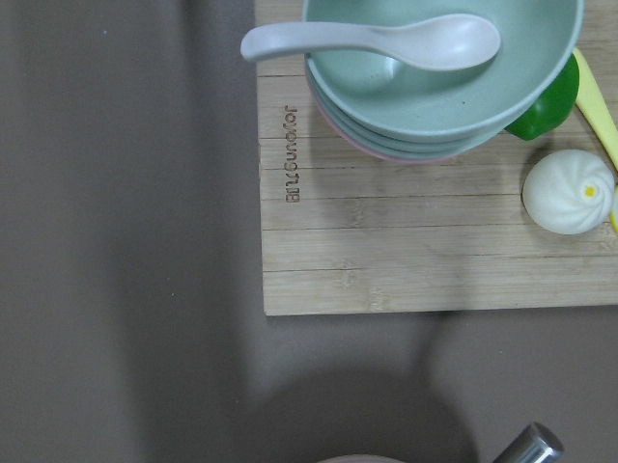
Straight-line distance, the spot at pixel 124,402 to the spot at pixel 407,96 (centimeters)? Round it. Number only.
30

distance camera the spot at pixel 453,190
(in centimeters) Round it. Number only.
33

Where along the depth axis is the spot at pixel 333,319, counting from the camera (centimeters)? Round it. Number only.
34

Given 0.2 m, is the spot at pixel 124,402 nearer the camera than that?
no

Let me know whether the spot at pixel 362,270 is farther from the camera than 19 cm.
yes

